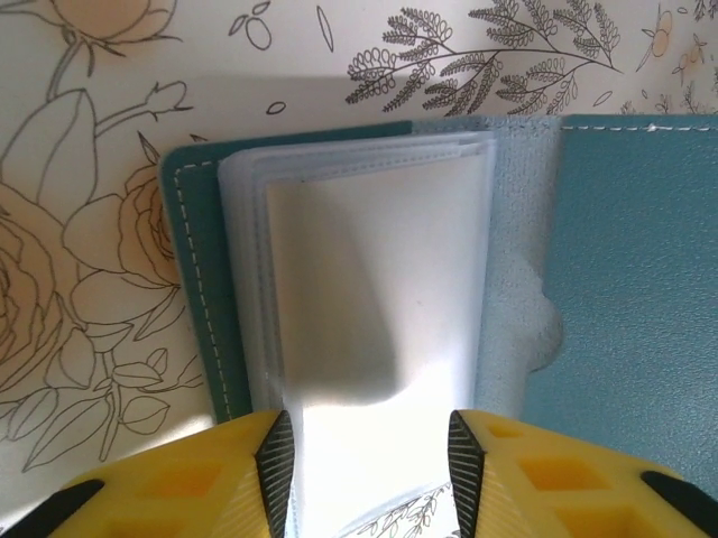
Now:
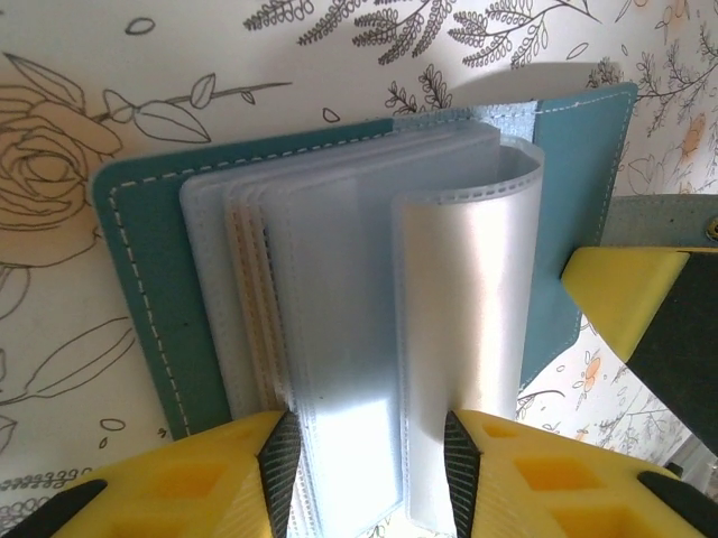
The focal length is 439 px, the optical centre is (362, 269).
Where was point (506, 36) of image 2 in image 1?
[542, 91]
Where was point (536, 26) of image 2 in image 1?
[568, 81]
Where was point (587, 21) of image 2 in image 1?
[611, 73]
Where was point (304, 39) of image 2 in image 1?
[387, 107]
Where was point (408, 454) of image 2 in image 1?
hidden
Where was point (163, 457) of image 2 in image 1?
on the gripper
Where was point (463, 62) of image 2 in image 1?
[507, 115]
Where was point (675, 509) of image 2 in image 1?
on the gripper
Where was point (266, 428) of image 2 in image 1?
on the gripper
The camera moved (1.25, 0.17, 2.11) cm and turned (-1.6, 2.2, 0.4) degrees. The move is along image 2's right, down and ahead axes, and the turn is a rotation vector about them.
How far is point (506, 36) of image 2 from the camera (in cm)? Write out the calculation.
Same point in image 1: (542, 91)
Lens distortion: small
Without the rotation = (542, 91) rotated by (1.6, -2.2, -0.4) degrees = (523, 78)
Shift in y = 78 - 36 = 42 px
Pixels from centre = 78 - 269 = -191 px
Depth = (focal length * move down - pixels from centre * move ahead) / shift = (439 * 0.17 - (-191) * 2.11) / 42 = (74.63 - (-403.01)) / 42 = 477.64 / 42 = 11.4 cm
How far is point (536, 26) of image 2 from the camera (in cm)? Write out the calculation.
Same point in image 1: (568, 81)
Lens distortion: small
Without the rotation = (568, 81) rotated by (1.6, -2.2, -0.4) degrees = (549, 68)
Shift in y = 68 - 26 = 42 px
Pixels from centre = 68 - 269 = -201 px
Depth = (focal length * move down - pixels from centre * move ahead) / shift = (439 * 0.17 - (-201) * 2.11) / 42 = (74.63 - (-424.11)) / 42 = 498.74 / 42 = 11.9 cm
